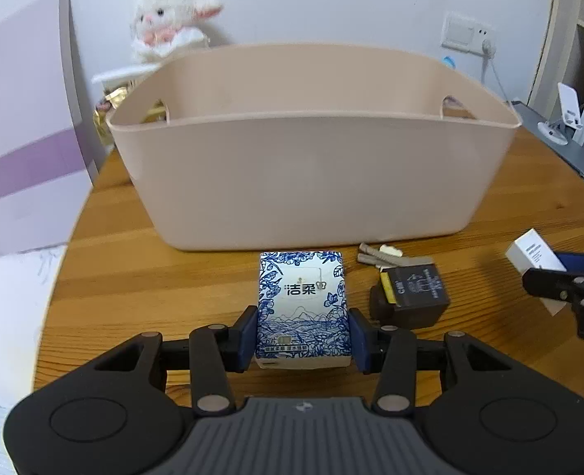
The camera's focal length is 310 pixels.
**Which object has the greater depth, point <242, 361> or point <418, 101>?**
point <418, 101>

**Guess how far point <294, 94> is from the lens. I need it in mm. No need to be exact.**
330

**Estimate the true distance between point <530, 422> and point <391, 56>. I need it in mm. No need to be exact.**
365

